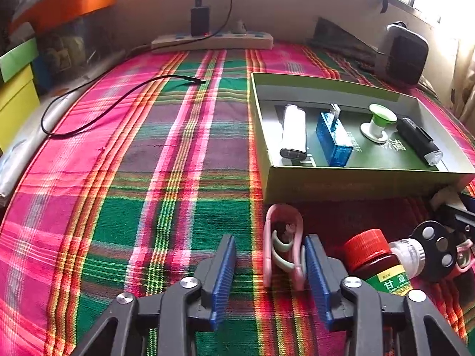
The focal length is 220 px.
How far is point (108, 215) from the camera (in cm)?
12.7
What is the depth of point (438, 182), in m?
0.160
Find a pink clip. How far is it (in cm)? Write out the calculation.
Pixel: (279, 213)
Edge pixels: (263, 247), (301, 247)
Apparent size = 301 - 263 = 38 px
Physical size: about 2.1 cm
Distance = focal length * physical size / apparent size = 220 * 2.1 / 38 = 12.2 cm
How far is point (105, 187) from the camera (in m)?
0.141
